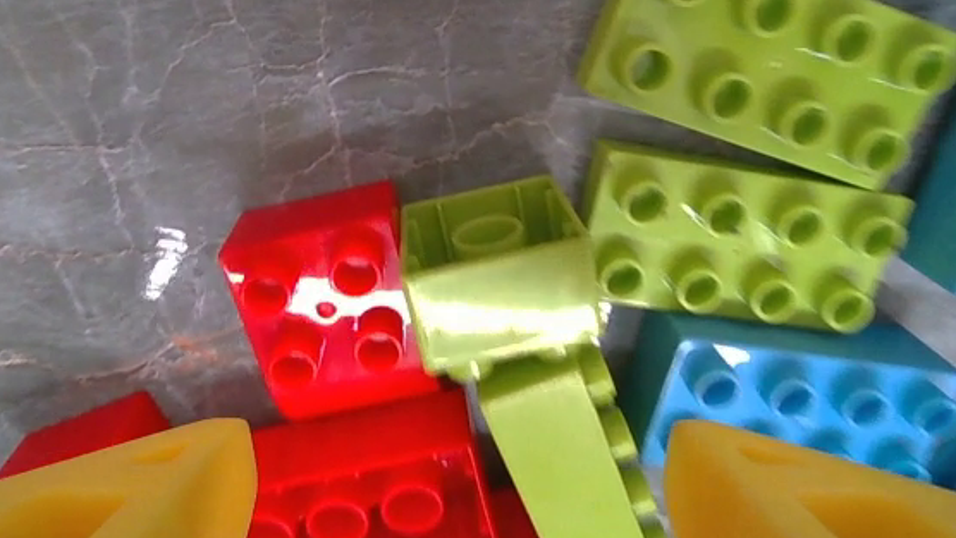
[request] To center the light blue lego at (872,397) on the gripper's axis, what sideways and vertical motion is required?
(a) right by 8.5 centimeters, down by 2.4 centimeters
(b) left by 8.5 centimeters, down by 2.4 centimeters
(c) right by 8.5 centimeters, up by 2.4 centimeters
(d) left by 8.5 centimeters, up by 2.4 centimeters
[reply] a
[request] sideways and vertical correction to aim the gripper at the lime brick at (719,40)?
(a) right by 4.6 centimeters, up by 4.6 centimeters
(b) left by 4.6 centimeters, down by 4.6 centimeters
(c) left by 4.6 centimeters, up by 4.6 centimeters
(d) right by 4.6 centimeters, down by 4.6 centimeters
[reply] a
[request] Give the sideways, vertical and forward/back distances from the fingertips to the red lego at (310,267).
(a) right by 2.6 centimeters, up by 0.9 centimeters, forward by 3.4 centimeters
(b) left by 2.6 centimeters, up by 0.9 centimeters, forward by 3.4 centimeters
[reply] b
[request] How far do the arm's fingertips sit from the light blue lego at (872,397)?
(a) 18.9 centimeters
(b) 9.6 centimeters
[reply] b
